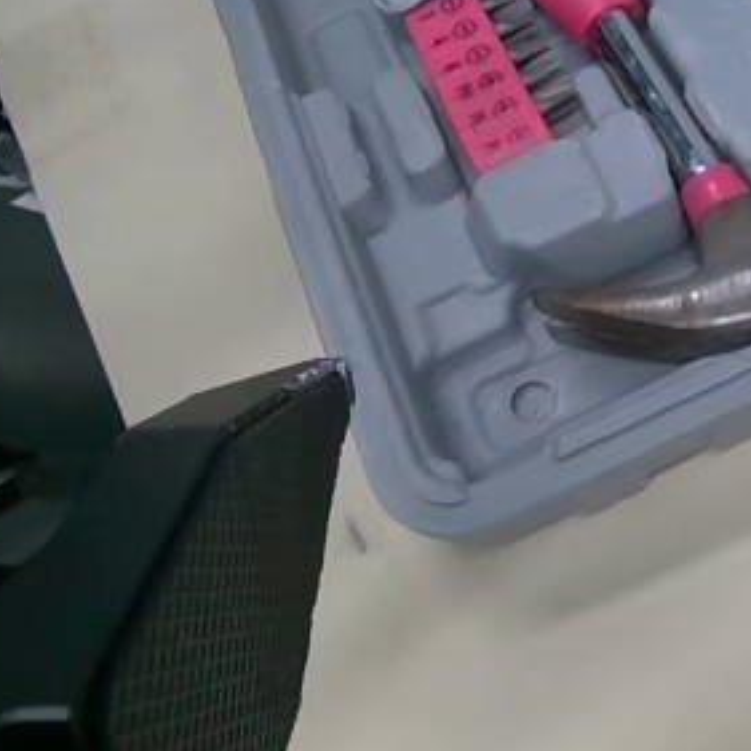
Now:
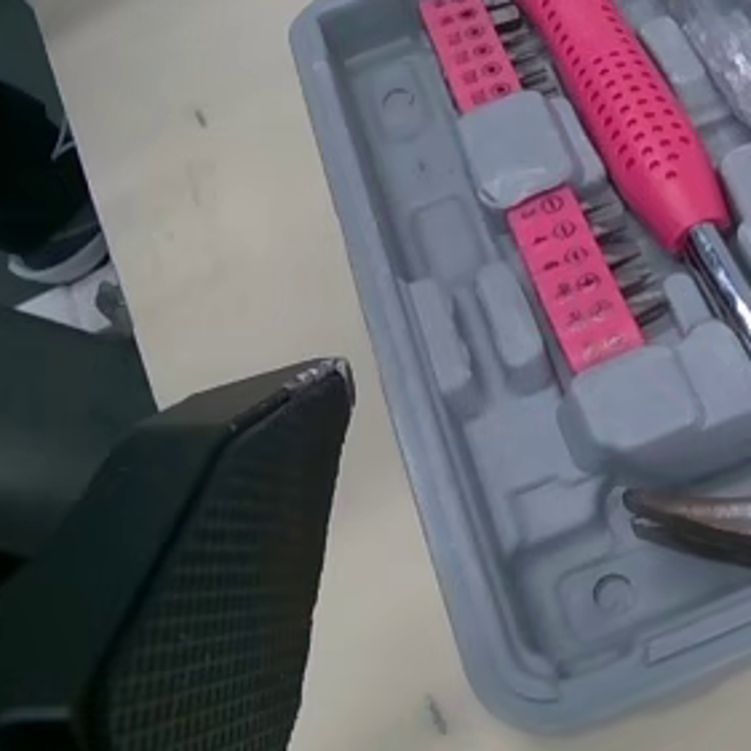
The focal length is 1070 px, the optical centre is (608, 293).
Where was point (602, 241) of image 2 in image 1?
[507, 38]
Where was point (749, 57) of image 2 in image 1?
out of view
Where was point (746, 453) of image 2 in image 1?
[664, 246]
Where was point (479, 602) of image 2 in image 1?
[384, 412]
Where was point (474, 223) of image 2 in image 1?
[376, 35]
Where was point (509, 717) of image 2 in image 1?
[416, 523]
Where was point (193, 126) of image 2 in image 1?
out of view
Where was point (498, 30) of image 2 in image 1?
out of view
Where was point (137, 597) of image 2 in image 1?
on the gripper
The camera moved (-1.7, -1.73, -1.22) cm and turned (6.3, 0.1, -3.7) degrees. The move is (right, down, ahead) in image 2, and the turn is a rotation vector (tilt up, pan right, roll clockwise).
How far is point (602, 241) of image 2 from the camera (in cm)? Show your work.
In image 1: (507, 38)
Lens distortion: small
With the camera's turn undone = (507, 38) rotated by (-6.3, -0.1, 3.7) degrees = (520, 154)
Disparity in y = 154 − 241 = -87 px
Pixels from centre = 154 − 293 = -139 px
Depth = (focal length × move down − pixels from centre × move ahead) / disparity = (1070 × (-1.73) − (-139) × (-1.22)) / (-87) = (-1851.1 − 169.58) / (-87) = -2020.68 / (-87) = 23.2 cm
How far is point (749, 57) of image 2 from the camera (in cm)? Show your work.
In image 1: out of view, so can't triangulate
Depth by eye ≈ 25.3 cm
